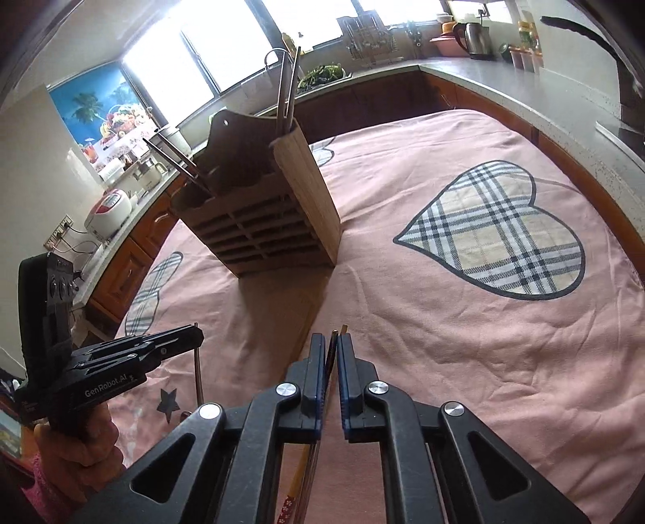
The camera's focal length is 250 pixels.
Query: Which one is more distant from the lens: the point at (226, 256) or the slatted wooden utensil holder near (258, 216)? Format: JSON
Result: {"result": "point at (226, 256)"}
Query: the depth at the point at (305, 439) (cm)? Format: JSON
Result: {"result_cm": 6.6}
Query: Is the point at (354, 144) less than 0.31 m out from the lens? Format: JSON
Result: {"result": false}
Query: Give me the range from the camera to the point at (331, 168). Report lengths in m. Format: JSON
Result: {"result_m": 0.394}
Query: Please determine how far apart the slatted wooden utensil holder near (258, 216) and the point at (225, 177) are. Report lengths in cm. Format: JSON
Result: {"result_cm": 4.8}
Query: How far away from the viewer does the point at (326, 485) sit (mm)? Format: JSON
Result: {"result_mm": 124}
